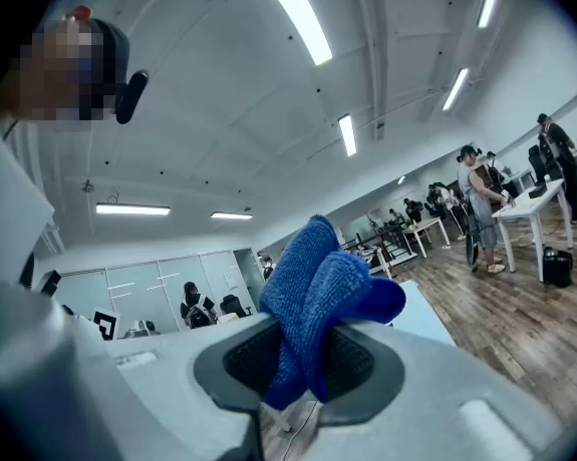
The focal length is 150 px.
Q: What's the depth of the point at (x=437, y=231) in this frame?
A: 13.0 feet.
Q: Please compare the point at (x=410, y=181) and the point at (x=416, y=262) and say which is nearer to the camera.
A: The point at (x=416, y=262).
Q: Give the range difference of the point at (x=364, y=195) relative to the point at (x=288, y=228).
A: -2.9 feet.
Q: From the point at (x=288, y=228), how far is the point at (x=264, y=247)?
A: 3.8 feet.
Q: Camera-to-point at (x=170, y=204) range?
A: 10.4 feet.
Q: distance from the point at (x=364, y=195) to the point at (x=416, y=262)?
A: 7.4 feet.
